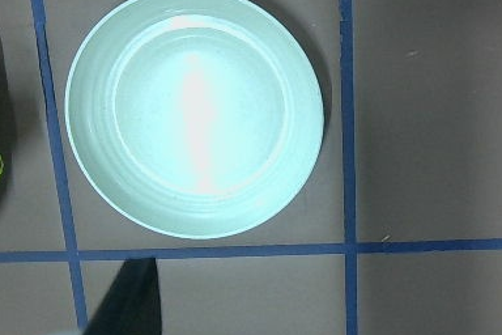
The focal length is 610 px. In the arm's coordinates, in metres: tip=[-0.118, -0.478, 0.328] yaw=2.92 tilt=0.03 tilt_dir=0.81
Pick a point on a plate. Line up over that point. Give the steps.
Plate: at (196, 101)
Going straight down, the gripper lands at: (328, 72)
Error right in the picture ≈ -0.104 m
Error up in the picture ≈ -0.020 m
Picture right, in the arm's axes = (cos(yaw), sin(yaw)) = (cos(2.92), sin(2.92)) = (-0.976, 0.220)
Picture up, in the arm's axes = (-sin(yaw), cos(yaw)) = (-0.220, -0.976)
Move = error right × picture right + error up × picture up = -0.104 × (-0.976, 0.220) + (-0.020) × (-0.220, -0.976) = (0.106, -0.003) m
Target = tip + move = (-0.118, -0.478) + (0.106, -0.003) = (-0.012, -0.481) m
Length of the move = √(0.106² + (-0.003)²) = 0.106 m
Lined up already (within 0.02 m)? 0.106 ≥ 0.02, so no
